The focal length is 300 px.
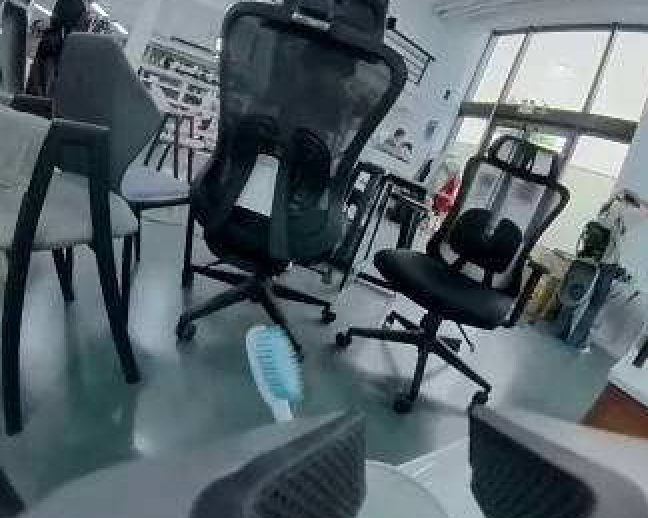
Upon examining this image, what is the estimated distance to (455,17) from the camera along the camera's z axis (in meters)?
4.528

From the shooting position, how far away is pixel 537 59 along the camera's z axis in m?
3.392

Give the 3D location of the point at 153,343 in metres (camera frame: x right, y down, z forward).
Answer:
(-0.559, 0.261, 0.956)

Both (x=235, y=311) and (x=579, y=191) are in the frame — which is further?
(x=579, y=191)

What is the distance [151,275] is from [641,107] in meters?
4.813

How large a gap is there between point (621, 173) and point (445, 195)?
8.325 ft

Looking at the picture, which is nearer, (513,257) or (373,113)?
(373,113)

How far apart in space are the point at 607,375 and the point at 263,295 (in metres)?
2.480

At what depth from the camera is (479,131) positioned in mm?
4245

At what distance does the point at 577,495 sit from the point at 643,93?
15.196 ft

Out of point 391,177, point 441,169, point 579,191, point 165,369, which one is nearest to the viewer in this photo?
point 165,369

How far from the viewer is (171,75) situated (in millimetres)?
4405

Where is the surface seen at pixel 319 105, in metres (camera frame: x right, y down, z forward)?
(-0.029, -0.409, 0.774)

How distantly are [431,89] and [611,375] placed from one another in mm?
5883

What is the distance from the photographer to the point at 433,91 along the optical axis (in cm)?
500.1

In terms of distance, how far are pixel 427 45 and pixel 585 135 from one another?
12.018 ft

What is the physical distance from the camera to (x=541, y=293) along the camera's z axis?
2.460 m

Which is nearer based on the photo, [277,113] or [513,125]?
[277,113]

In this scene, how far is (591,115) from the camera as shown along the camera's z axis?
2618 millimetres

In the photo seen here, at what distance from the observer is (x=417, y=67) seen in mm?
5088

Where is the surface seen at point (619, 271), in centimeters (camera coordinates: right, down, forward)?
(249.7, 10.6, 178.9)

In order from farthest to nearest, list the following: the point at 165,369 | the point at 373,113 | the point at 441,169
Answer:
the point at 441,169
the point at 165,369
the point at 373,113

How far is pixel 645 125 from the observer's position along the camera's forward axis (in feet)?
6.273
